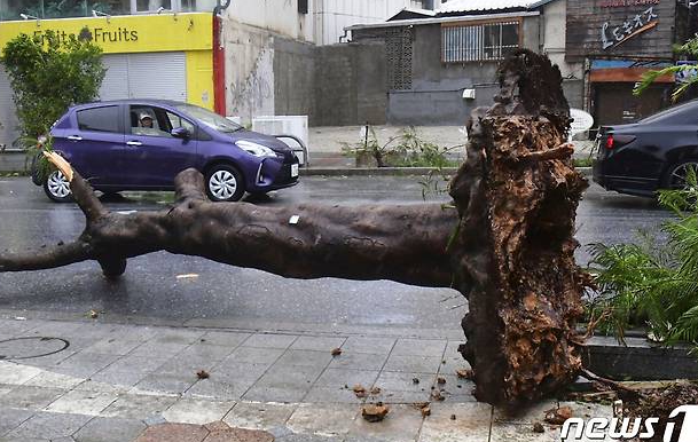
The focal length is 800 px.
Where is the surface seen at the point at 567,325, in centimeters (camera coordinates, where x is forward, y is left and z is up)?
(405, -110, -53)

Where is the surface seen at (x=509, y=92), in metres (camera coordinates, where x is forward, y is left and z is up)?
(3.99, -0.80, 0.64)

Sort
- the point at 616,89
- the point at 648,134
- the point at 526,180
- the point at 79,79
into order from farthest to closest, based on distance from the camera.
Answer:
the point at 616,89, the point at 79,79, the point at 648,134, the point at 526,180

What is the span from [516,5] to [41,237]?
984 inches

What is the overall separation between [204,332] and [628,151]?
24.8ft

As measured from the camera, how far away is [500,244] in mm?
3703

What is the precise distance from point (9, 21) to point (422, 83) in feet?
47.0

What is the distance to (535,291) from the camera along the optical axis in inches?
157

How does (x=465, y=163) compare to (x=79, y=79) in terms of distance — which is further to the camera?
(x=79, y=79)

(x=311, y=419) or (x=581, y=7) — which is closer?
(x=311, y=419)

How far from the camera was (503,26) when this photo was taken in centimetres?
2816

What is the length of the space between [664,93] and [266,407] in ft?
75.7

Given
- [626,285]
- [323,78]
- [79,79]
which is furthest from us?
[323,78]

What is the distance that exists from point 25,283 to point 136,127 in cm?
583

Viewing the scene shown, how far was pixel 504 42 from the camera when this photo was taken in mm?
28226

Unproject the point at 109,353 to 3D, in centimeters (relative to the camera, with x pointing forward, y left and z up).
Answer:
(515, 154, -85)

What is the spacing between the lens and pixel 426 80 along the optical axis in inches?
1177

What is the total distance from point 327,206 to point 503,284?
60.5 inches

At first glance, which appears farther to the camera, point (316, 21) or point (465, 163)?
point (316, 21)

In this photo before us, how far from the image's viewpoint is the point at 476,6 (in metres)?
31.9

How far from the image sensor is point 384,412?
3.93 metres

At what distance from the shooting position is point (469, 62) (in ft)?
95.2

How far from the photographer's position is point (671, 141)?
10.9 metres
